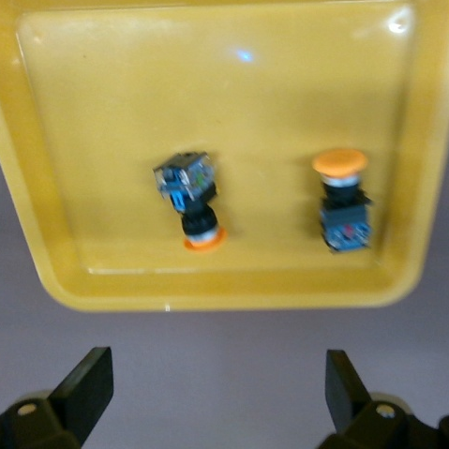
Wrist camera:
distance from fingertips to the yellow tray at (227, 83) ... 8 inches
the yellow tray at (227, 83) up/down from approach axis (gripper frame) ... 6 inches up
